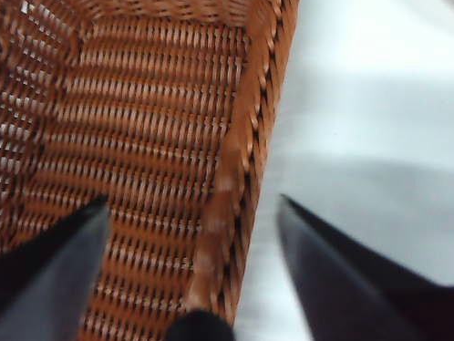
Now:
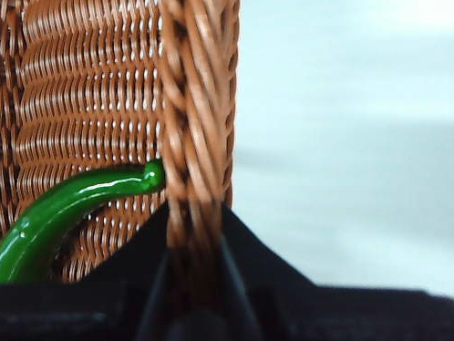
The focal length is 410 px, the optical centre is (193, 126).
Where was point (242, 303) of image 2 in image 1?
on the gripper
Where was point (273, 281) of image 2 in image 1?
on the gripper
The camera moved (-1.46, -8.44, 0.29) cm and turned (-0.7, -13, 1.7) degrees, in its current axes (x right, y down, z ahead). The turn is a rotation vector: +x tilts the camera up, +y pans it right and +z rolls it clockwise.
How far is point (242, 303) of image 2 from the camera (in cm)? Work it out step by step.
In image 1: it moves with the camera, so can't triangulate
Depth by eye ≈ 7.9 cm
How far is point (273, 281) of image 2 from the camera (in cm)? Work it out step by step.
In image 1: it moves with the camera, so can't triangulate
Depth by eye ≈ 8.1 cm
